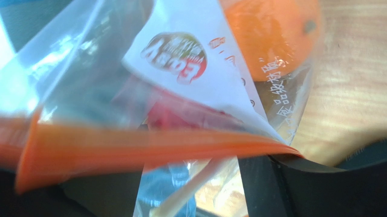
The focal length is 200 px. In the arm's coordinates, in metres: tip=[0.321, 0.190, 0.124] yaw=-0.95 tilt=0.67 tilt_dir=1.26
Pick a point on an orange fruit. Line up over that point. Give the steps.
Orange fruit: pixel (273, 36)
Going straight down, the gripper lands at: (229, 92)
Gap right in the picture ≈ 0.044 m
Gap up in the picture ≈ 0.065 m
Picture right, in the arm's axes = (cos(yaw), sin(yaw)) = (cos(-0.95), sin(-0.95)) = (0.582, -0.813)
Picture up, in the arm's axes = (-sin(yaw), cos(yaw)) = (0.813, 0.582)
Move = gap right × picture right + gap up × picture up = 0.044 × (0.582, -0.813) + 0.065 × (0.813, 0.582) = (0.078, 0.002) m
New position = tip + move = (0.321, 0.190) + (0.078, 0.002) = (0.399, 0.192) m
Distance to move = √(0.078² + 0.002²) = 0.078 m
Lined up before moving (within 0.02 m)? 0.078 ≥ 0.02, so no
